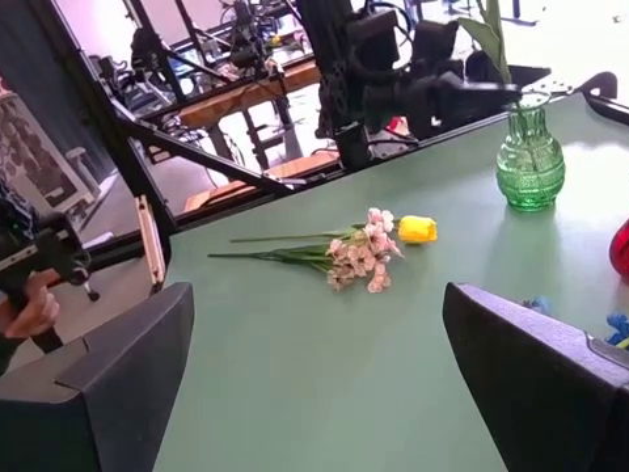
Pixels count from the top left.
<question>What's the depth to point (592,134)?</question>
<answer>63.4 centimetres.</answer>
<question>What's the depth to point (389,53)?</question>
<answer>52.7 centimetres.</answer>
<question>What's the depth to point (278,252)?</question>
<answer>60.5 centimetres.</answer>
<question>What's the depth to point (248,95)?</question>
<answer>169.4 centimetres.</answer>
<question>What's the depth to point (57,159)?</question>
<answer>287.1 centimetres.</answer>
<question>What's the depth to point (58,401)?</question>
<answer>5.3 centimetres.</answer>
